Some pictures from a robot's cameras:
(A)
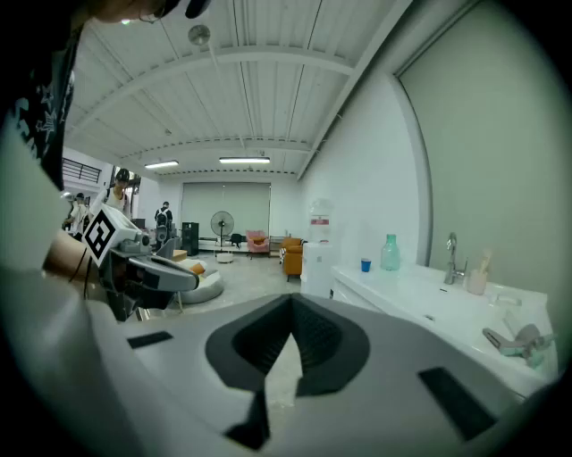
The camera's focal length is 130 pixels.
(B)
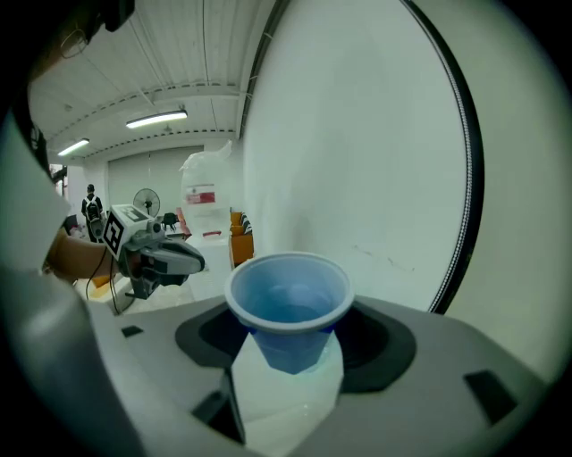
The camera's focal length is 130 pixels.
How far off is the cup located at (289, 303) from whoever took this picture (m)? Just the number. 0.12
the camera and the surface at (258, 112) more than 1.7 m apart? No.
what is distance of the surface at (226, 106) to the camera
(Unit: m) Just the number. 2.04
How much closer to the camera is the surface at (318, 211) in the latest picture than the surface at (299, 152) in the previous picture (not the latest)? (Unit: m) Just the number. 2.55
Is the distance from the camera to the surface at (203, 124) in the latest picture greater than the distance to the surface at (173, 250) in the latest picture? Yes.
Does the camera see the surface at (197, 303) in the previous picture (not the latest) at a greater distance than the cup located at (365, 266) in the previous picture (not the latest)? Yes.
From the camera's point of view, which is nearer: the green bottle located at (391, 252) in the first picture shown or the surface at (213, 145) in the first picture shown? green bottle located at (391, 252) in the first picture shown
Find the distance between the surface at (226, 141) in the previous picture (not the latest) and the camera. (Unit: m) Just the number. 2.63
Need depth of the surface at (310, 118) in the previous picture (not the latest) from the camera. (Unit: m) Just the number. 2.03
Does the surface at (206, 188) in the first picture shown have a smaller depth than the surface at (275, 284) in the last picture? No.
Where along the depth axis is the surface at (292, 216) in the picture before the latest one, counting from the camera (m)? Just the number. 4.64
